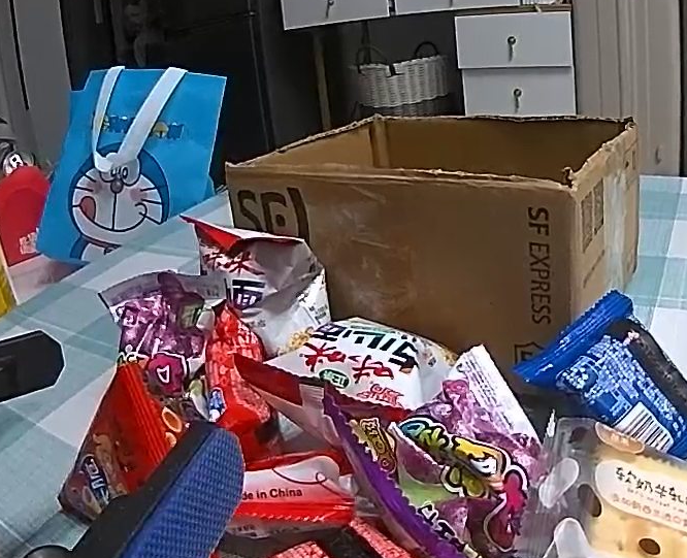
<question>From where this photo was taken, how far away is point column 563, row 186? (Unit: m)</question>
<answer>0.232 metres from the camera.</answer>
<question>Please tell me the depth of point column 472, row 459 as seen from the camera. (Unit: m)</question>
<answer>Maybe 0.184 metres.</answer>
<question>Tell me by how much point column 303, row 110 is farther from the camera than point column 348, row 544. (Unit: m)</question>
<answer>It's 2.110 metres deeper.</answer>
<question>How far is point column 351, row 265 from me, looking through this camera? (Unit: m)</question>
<answer>Point column 351, row 265 sits about 0.310 metres away.</answer>
